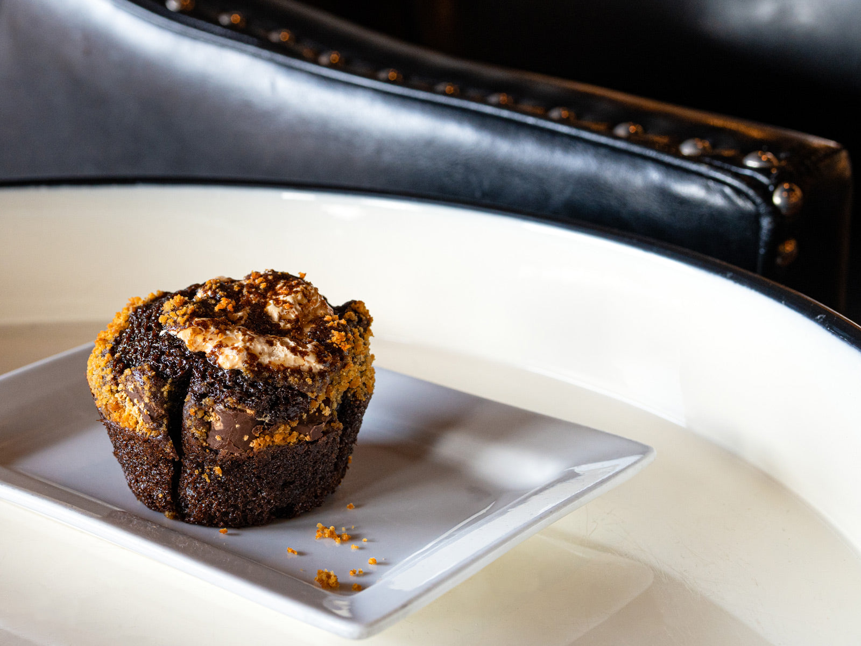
1. how wide the chocolate muffin is?
76 millimetres
2. What's the biggest dimension of the toasted marshmallow topping?
48 millimetres
